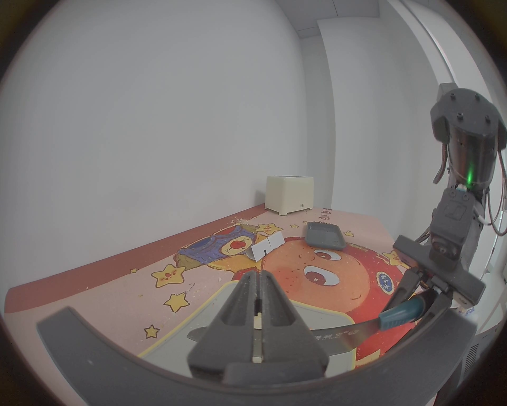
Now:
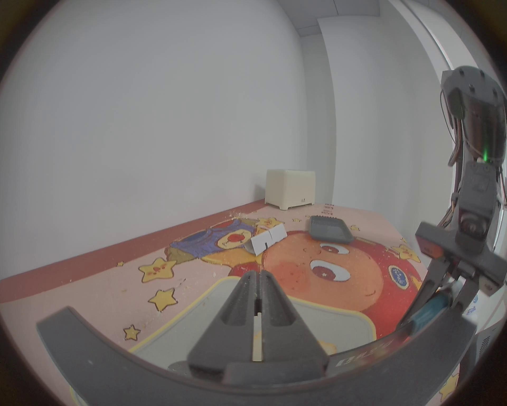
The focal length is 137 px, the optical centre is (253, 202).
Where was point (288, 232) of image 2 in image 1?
[286, 239]
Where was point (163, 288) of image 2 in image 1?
[176, 292]
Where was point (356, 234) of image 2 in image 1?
[350, 241]
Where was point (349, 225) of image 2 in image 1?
[344, 231]
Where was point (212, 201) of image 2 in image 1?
[215, 208]
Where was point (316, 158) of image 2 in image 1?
[315, 161]
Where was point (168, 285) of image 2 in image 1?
[180, 289]
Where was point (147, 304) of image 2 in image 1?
[163, 306]
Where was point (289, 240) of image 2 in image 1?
[286, 247]
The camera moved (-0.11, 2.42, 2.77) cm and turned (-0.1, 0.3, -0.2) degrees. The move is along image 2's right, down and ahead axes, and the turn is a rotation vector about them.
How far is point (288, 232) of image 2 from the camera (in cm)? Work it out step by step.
In image 1: (286, 239)
Lens distortion: small
With the camera's turn undone = (286, 239) rotated by (0.1, -0.3, 0.2) degrees = (285, 239)
Shift in y = 239 - 232 = 7 px, too small to triangulate
Depth by eye ≈ 33.9 cm
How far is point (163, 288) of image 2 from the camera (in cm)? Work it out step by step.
In image 1: (176, 292)
Lens distortion: too large to triangulate
Depth by eye ≈ 14.7 cm
